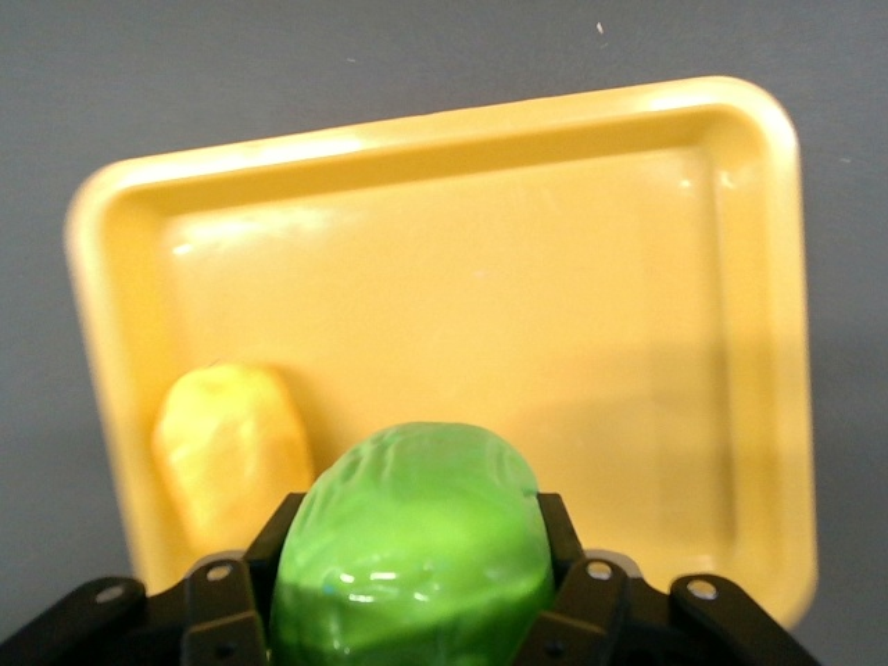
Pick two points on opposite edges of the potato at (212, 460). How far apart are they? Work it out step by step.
True size ≈ 7.3 cm
Edges: (163, 480), (304, 424)
Size in the image = √((304 - 163)² + (480 - 424)²) = 152 px
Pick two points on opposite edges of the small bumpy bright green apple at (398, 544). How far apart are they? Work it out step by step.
True size ≈ 6.0 cm
Edges: (285, 544), (548, 544)
Size in the image = 548 - 285 = 263 px
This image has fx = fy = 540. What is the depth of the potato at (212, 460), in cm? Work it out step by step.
Distance = focal length × true size / size in the image = 540 × 7.3 / 152 = 25.9 cm
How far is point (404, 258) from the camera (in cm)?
28.0
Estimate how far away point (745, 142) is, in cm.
24.2
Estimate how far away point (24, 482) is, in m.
0.312
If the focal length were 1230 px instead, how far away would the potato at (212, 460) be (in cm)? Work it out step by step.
Distance = focal length × true size / size in the image = 1230 × 7.3 / 152 = 59.1 cm
